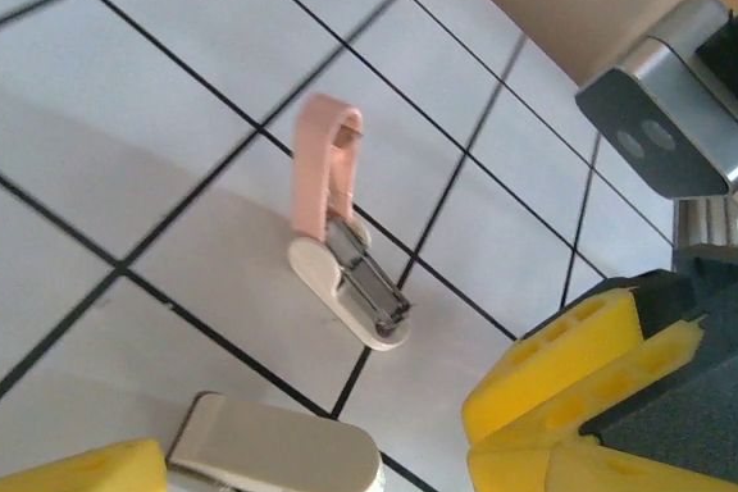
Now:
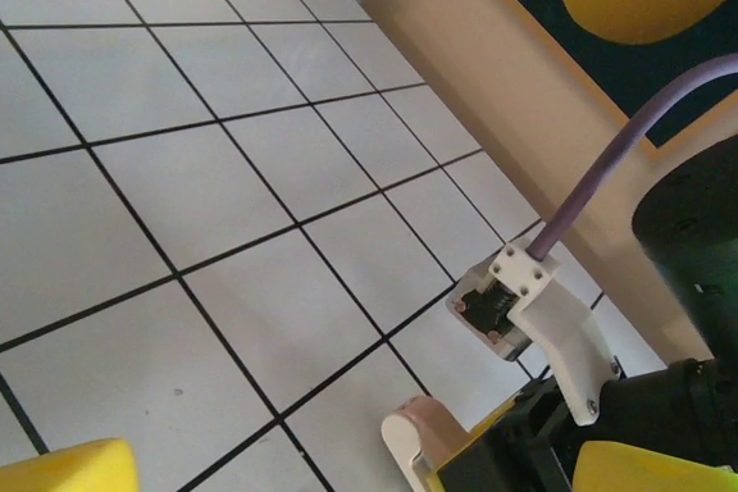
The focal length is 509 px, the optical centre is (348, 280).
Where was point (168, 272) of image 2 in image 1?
out of view
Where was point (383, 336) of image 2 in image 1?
[257, 126]
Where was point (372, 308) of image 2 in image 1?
[231, 90]
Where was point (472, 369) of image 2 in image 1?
[385, 149]
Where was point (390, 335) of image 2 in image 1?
[266, 123]
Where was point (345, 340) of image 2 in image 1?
[200, 140]
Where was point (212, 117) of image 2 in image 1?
out of view
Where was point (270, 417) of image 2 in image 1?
[106, 268]
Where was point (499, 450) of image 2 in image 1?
moved
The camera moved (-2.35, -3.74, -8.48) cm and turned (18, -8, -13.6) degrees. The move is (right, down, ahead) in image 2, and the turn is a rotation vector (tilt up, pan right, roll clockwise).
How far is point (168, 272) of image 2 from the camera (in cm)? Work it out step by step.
In image 1: out of view, so can't triangulate
Estimated depth ≈ 28.9 cm
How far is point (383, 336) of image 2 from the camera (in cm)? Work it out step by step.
In image 1: (257, 126)
Lens distortion: small
Without the rotation = (257, 126) rotated by (-18, 8, 13.6) degrees = (349, 282)
Disparity in y = 282 − 336 = -54 px
Pixels from centre = 282 − 280 = 2 px
Depth = (focal length × move down − pixels from centre × move ahead) ÷ disparity = (509 × (-3.74) − 2 × (-8.48)) ÷ (-54) = (-1903.66 − (-16.96)) ÷ (-54) = -1886.7 ÷ (-54) = 34.9 cm
